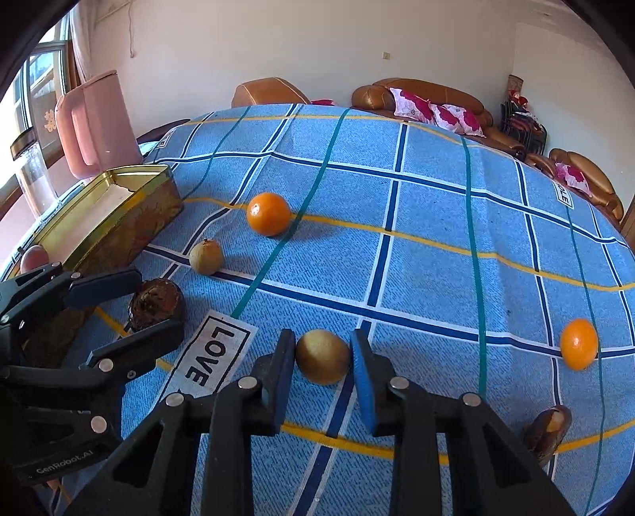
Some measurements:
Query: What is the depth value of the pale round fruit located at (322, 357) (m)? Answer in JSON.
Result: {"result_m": 0.11}
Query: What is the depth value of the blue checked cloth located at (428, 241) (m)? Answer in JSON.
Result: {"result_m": 0.19}
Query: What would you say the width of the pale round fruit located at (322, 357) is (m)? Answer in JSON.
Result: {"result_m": 0.03}
